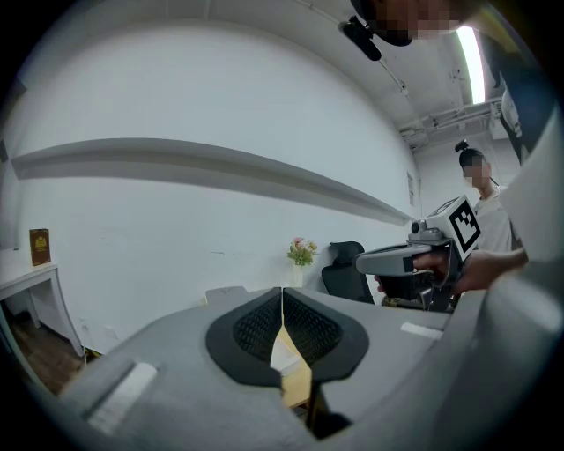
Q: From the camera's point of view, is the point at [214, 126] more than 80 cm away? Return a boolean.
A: false
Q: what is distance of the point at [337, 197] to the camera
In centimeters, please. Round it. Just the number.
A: 111
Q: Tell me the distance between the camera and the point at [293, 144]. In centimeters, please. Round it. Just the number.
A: 71
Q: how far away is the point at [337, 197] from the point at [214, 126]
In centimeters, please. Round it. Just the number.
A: 104
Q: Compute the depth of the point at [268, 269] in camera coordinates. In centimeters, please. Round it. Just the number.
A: 82
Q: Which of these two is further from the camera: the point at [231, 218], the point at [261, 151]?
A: point at [231, 218]
